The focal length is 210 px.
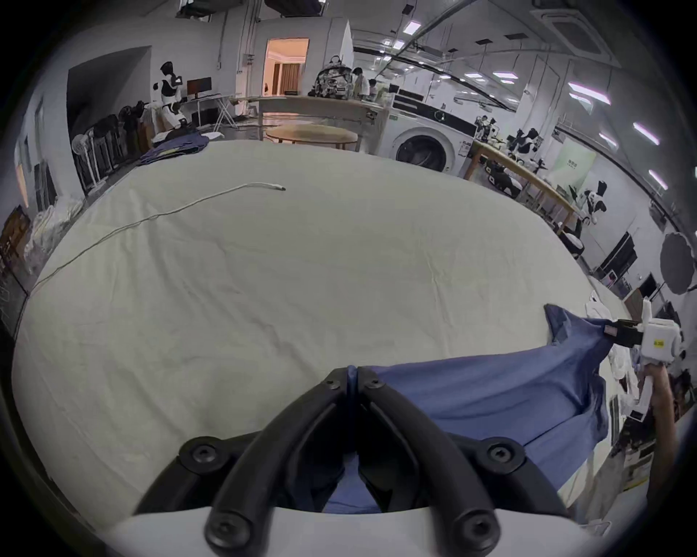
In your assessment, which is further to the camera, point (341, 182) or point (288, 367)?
point (341, 182)

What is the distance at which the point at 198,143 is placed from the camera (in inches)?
20.33

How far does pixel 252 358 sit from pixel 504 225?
759mm

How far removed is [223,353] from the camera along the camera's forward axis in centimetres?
18.4

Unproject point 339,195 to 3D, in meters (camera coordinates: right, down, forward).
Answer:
(-0.020, -0.181, 0.423)

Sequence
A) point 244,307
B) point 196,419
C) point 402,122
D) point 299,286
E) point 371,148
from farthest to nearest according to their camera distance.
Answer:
point 371,148 > point 402,122 > point 299,286 > point 244,307 > point 196,419

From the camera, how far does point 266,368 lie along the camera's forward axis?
0.19 metres

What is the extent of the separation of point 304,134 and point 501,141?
20.599 feet

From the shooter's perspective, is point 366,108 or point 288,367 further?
point 366,108

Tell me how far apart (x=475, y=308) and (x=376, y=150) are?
123.6cm

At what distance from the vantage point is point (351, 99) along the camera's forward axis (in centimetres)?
103.4

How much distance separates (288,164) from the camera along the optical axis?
0.50 meters

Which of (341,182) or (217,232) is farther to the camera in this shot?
(341,182)

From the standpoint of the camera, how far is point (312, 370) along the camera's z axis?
197 millimetres

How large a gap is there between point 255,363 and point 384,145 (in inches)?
52.99

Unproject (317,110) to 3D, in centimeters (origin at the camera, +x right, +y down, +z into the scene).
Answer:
(-19.8, -107.1, 101.4)

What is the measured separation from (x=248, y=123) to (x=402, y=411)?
5359 millimetres

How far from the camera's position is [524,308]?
31.9cm

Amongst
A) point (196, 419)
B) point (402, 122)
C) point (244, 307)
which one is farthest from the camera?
point (402, 122)

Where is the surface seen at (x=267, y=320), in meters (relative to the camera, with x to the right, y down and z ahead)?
(-0.092, 0.047, 0.220)

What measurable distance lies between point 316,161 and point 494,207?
66.5cm

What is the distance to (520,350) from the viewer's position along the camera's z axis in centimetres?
25.5

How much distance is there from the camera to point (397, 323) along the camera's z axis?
9.91 inches
